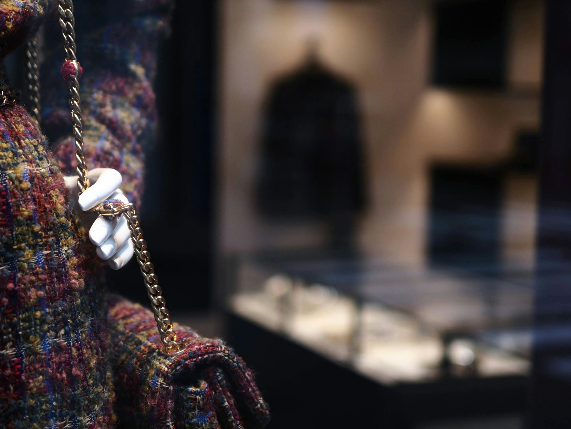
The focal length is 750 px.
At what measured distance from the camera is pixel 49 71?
62cm

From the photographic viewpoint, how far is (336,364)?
1.36m

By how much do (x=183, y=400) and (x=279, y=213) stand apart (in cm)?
196

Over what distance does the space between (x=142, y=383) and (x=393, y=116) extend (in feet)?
6.60

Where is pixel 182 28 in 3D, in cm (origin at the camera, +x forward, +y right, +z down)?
(165, -23, -41)

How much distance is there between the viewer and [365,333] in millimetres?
1546

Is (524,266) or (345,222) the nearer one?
(524,266)

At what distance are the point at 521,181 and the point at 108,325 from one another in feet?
5.60

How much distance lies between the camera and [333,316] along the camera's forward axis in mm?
1590

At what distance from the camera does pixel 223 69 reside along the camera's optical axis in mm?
2352

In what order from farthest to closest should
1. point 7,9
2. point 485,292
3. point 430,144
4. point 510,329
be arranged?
point 430,144
point 485,292
point 510,329
point 7,9

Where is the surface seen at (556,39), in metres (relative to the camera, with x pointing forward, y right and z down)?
(1.39, 0.49, -0.32)

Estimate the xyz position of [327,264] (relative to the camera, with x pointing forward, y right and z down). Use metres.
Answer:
(2.30, 0.13, 0.15)

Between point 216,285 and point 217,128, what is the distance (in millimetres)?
943

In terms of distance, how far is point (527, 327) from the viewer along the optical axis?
1.62 meters

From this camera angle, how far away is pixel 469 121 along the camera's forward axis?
7.68ft

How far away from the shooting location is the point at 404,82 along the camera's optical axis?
238cm

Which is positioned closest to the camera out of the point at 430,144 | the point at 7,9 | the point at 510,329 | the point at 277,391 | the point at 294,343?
the point at 7,9

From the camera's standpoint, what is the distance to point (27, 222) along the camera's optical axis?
50 centimetres

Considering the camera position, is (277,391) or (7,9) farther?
(277,391)

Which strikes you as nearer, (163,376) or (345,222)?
(163,376)

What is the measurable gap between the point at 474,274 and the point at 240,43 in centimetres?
100

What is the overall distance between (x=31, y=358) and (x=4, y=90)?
7.5 inches
